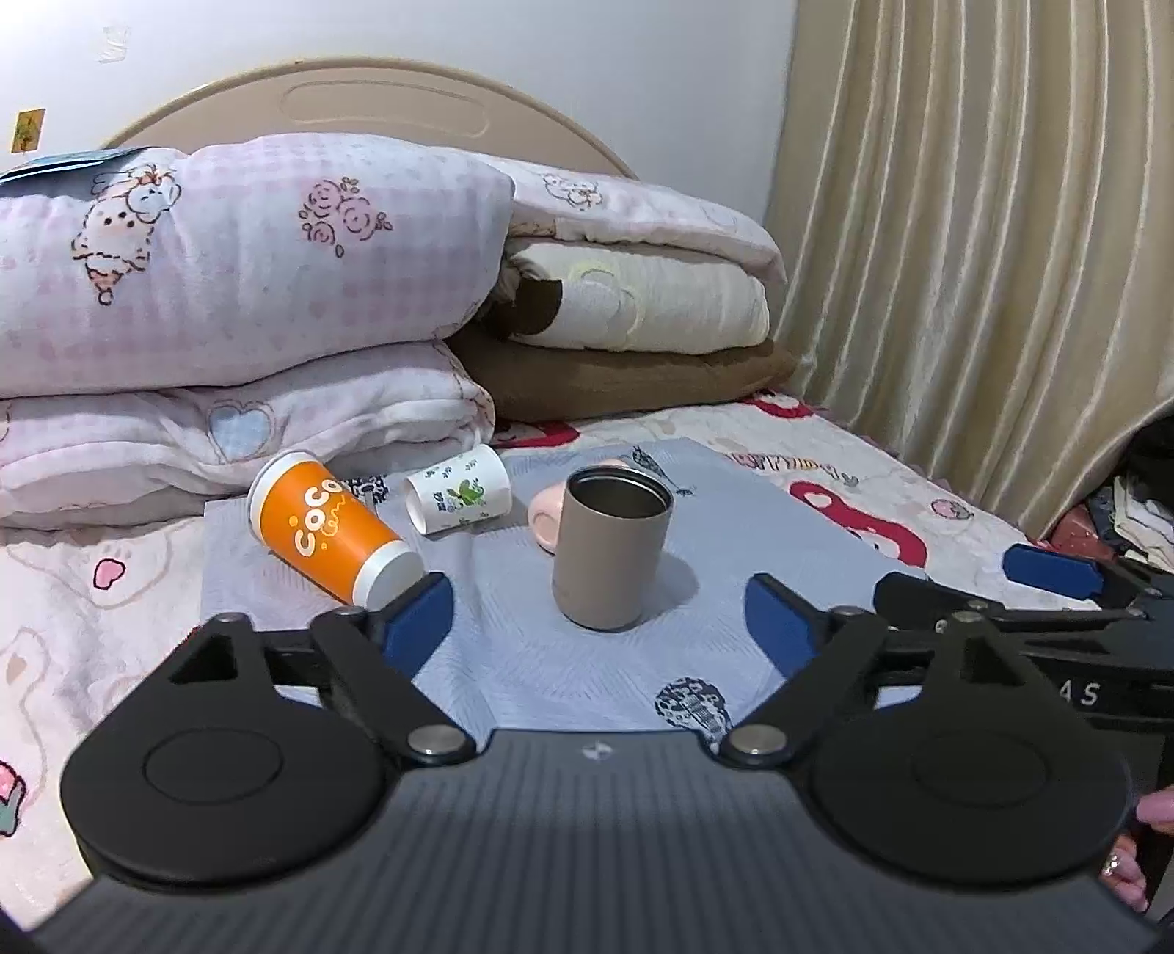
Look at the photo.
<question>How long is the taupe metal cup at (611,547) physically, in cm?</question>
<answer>12.1</answer>
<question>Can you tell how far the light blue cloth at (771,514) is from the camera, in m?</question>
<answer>0.589</answer>
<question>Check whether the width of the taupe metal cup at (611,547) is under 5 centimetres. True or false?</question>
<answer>False.</answer>
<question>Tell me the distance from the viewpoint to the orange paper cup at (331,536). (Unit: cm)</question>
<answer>34.0</answer>
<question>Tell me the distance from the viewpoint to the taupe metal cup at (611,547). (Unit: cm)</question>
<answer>35.3</answer>
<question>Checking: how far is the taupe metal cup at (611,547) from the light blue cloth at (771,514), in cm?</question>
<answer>30.2</answer>
